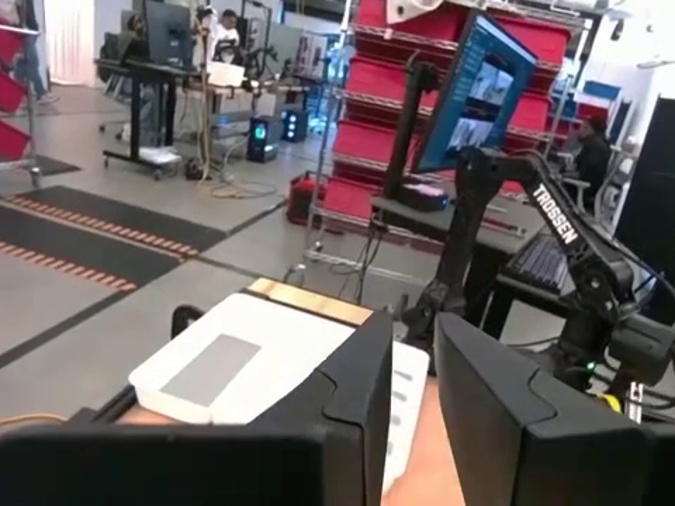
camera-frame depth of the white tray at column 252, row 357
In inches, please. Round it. approximately 29in
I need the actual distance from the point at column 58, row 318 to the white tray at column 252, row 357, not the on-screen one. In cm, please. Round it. approximately 185cm
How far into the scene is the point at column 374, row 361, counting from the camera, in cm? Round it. approximately 8cm
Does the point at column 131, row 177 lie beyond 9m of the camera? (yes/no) no
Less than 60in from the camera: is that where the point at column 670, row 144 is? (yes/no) no
